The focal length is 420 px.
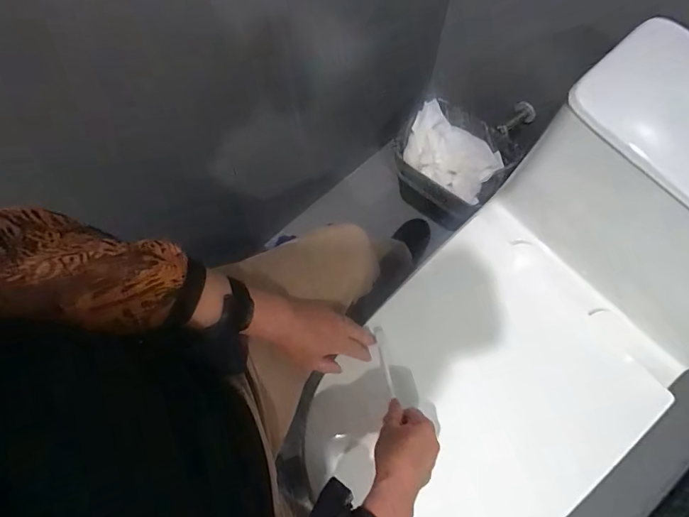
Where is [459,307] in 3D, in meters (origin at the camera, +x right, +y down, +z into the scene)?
(0.177, 0.075, 0.646)

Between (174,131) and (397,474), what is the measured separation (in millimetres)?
568

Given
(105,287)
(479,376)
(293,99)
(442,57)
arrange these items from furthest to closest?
(442,57) > (293,99) > (479,376) > (105,287)

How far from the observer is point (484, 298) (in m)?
0.640

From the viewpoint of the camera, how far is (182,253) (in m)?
0.398

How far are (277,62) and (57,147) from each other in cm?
33.4

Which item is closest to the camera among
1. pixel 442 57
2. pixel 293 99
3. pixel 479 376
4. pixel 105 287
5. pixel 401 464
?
pixel 105 287

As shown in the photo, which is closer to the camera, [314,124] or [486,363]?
[486,363]

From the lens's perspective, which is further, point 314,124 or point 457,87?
point 457,87

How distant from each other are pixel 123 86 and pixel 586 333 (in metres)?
0.743

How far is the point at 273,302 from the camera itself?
50.3cm

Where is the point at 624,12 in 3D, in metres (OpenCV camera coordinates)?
(0.482, -0.423, 0.724)

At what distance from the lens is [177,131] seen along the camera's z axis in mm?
654

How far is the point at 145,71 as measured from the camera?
57.0 centimetres

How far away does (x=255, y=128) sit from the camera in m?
0.708

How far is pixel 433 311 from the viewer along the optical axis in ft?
2.136

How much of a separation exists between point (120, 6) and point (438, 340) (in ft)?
1.963

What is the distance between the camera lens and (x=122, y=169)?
0.650m

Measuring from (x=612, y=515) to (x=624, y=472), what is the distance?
0.098m

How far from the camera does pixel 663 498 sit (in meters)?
0.880

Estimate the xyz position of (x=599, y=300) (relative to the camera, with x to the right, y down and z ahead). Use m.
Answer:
(0.398, 0.065, 0.657)

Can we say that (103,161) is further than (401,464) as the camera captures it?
Yes

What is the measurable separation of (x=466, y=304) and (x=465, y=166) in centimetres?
40.7
